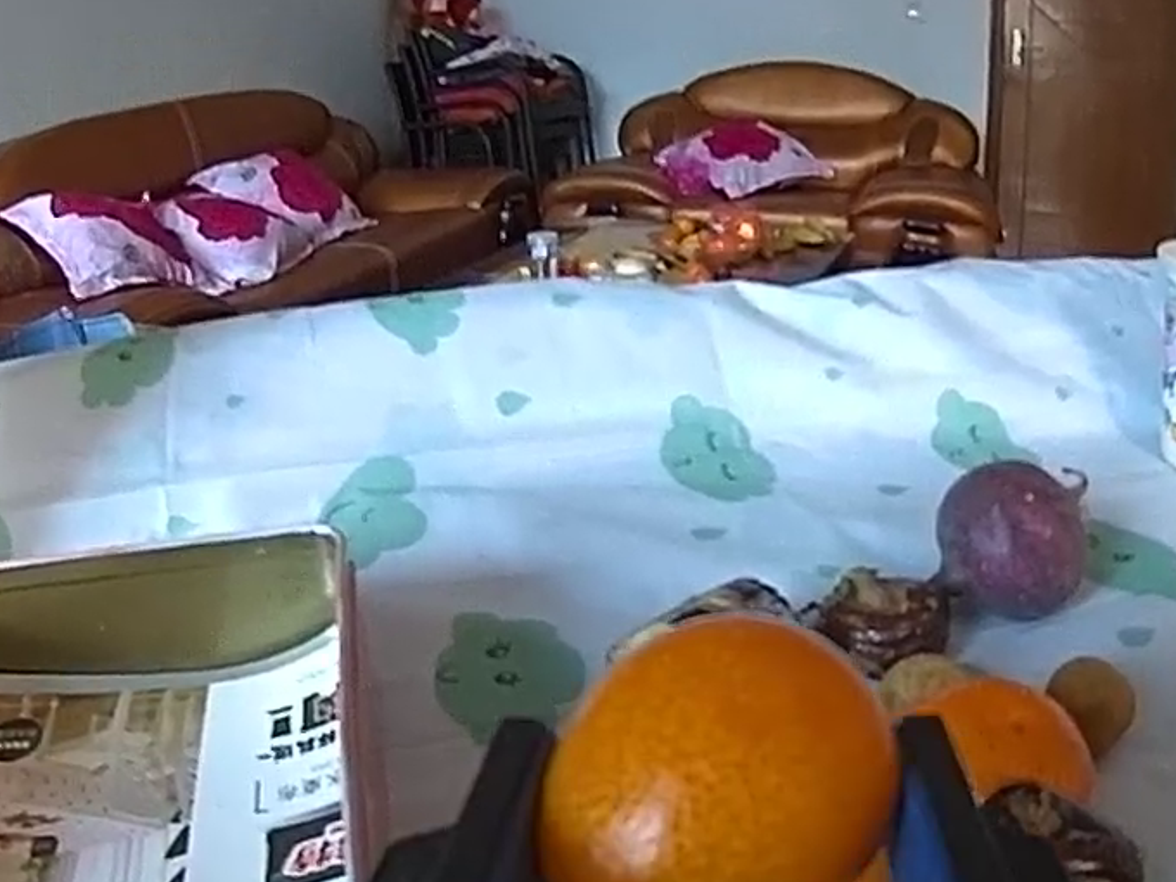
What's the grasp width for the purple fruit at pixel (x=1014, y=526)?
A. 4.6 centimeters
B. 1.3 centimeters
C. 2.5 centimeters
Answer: A
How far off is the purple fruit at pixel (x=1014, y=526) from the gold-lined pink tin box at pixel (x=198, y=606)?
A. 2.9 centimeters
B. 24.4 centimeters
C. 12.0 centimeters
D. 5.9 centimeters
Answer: B
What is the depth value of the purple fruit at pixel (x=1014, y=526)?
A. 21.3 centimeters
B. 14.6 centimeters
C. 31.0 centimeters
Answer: C
